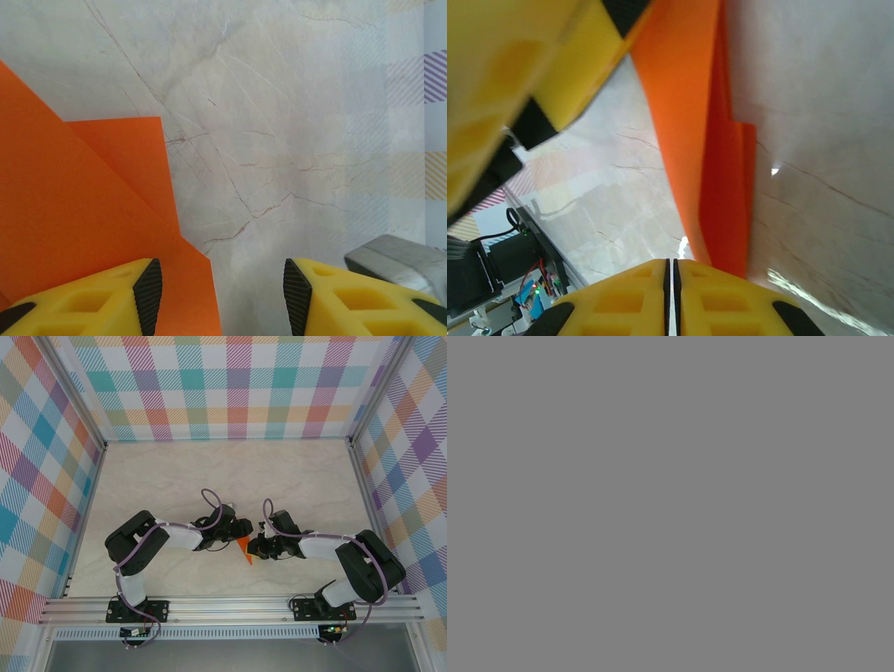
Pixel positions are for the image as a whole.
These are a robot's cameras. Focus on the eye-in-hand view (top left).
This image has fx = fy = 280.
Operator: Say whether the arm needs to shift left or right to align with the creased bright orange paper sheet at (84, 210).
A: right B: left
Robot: B: left
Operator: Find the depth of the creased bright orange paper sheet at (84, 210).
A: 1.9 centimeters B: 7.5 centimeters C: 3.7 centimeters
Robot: B: 7.5 centimeters
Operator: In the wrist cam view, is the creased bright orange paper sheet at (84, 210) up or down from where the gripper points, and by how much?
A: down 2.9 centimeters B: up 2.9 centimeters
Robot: B: up 2.9 centimeters
